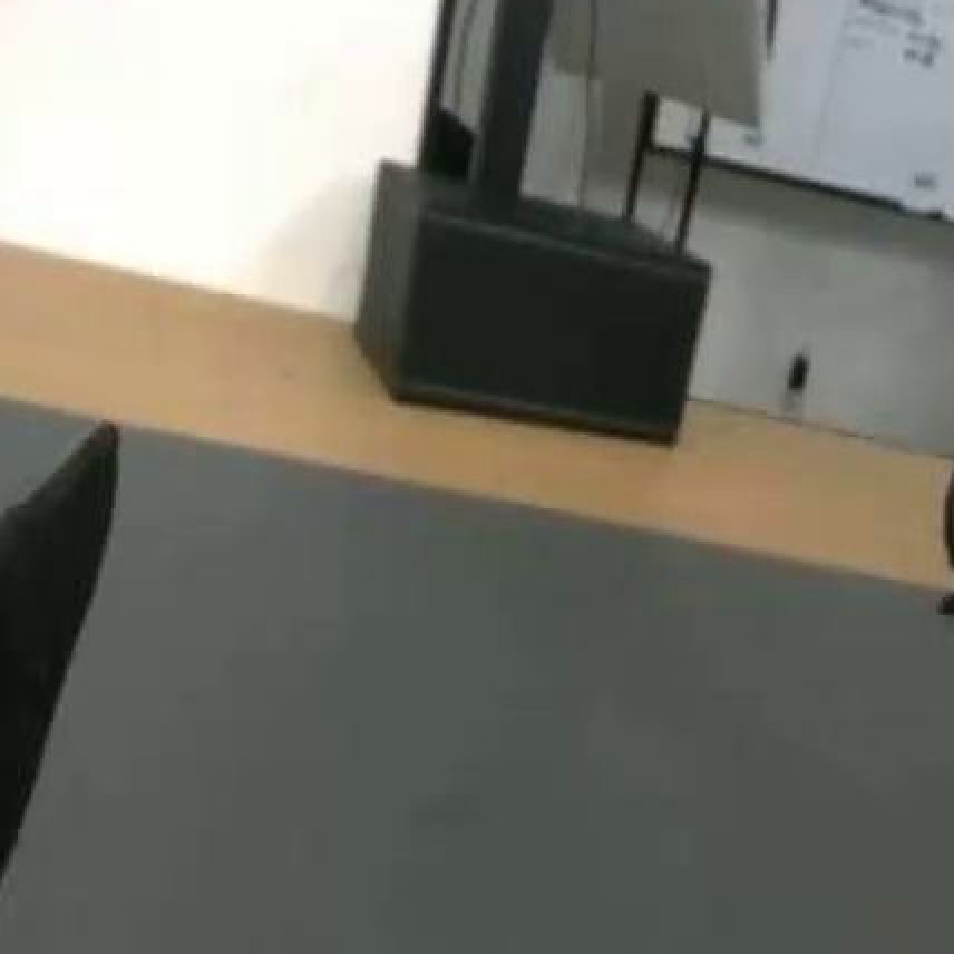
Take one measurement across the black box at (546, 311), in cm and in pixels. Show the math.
Actual span: about 22.2 cm
Edges: (365, 275), (695, 341)
Span in pixels = sqrt((695 - 365)^2 + (341 - 275)^2) = 337 px
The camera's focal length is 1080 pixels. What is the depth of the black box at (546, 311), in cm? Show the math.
Depth = focal length * actual span / span in pixels = 1080 * 22.2 / 337 = 71.1 cm
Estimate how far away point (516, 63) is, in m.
0.90
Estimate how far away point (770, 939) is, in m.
0.32
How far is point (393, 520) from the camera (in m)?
0.50
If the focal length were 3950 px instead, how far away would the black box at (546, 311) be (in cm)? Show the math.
Depth = focal length * actual span / span in pixels = 3950 * 22.2 / 337 = 260.2 cm
